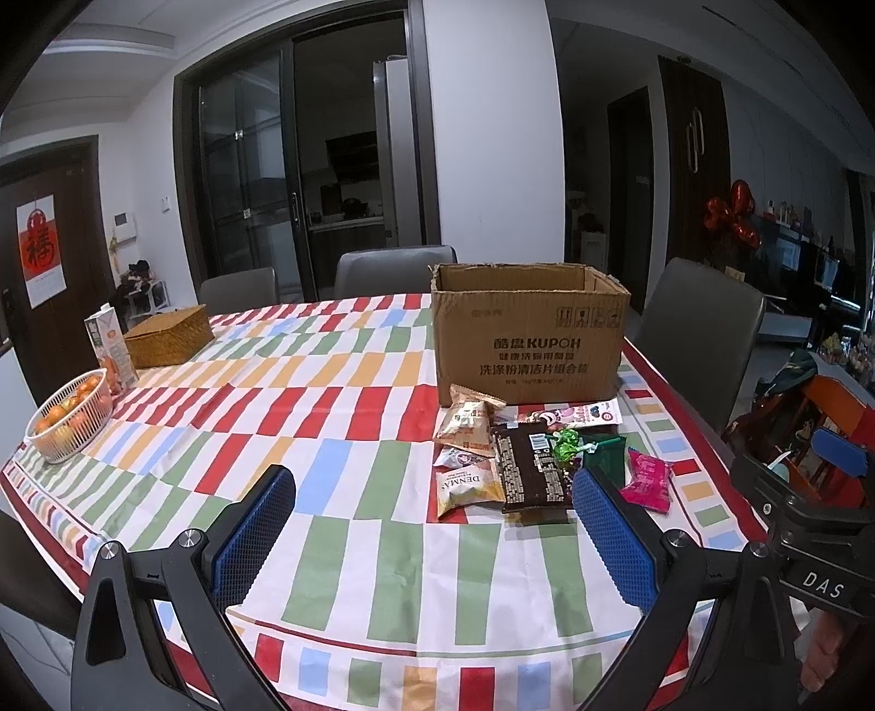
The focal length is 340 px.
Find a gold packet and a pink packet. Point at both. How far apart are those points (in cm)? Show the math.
Gold packet: pixel (475, 482), depth ≈ 27.7 cm
Pink packet: pixel (648, 487), depth ≈ 25.0 cm
Gap in the image plane ≈ 16.2 cm
Depth gap = 27.7 - 25.0 = 2.7 cm
Total distance = √(gap in the image plane² + depth gap²) = √(16.2² + 2.7²) = 16.4 cm
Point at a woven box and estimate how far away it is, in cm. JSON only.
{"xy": [165, 339], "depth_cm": 58.6}
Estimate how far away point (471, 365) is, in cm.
38.8
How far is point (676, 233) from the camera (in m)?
1.912
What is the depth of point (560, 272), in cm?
46.1
